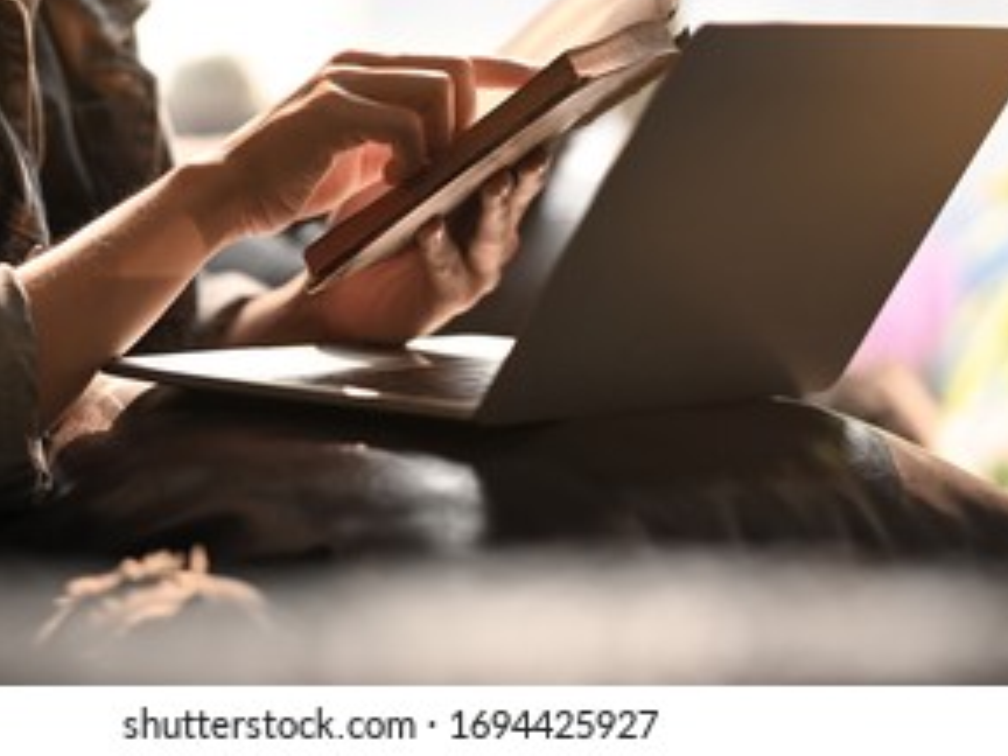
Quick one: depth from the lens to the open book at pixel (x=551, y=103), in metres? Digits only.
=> 1.342
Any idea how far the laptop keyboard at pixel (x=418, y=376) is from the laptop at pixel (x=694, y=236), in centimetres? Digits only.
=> 14.4
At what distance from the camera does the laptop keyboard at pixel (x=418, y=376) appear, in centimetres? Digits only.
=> 147.2
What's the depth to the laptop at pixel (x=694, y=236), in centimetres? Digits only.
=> 139.7
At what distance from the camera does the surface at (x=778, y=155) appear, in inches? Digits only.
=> 54.9
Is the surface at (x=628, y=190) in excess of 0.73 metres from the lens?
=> Yes.
